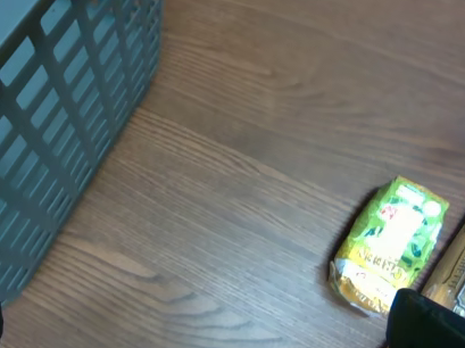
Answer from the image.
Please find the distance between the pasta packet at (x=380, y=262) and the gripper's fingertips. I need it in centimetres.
31.2cm

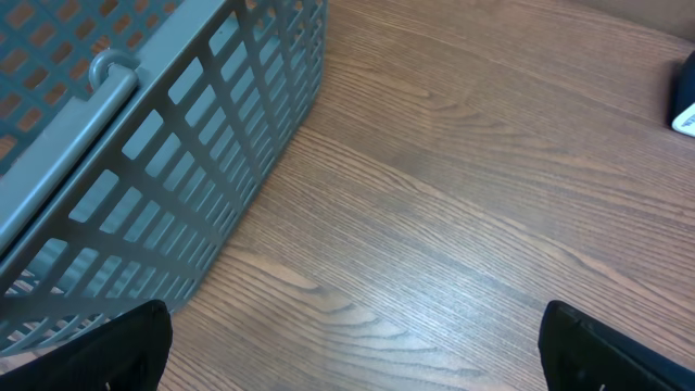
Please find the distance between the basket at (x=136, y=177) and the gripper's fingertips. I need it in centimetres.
14.3cm

